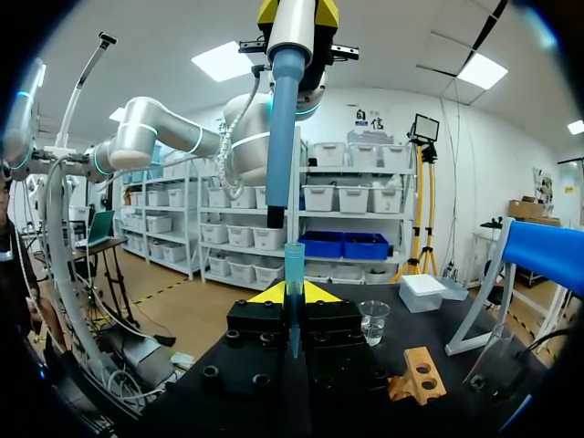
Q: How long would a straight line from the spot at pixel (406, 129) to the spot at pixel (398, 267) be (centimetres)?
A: 172.3 centimetres
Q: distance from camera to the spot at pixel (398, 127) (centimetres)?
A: 202.3 centimetres
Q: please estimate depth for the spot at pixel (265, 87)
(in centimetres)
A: 223.6 centimetres
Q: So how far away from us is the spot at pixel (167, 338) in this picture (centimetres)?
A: 98.9 centimetres
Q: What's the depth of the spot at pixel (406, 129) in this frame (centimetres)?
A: 199.5 centimetres
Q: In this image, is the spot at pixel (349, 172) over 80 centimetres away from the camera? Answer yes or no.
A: yes
